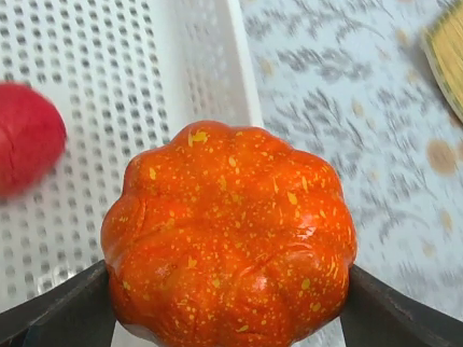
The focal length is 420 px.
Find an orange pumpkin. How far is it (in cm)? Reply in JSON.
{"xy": [229, 244], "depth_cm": 11.6}
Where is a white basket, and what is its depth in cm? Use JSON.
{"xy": [134, 44], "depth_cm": 33.6}
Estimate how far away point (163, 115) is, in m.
0.336
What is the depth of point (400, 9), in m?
0.459
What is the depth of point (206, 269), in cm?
11.1
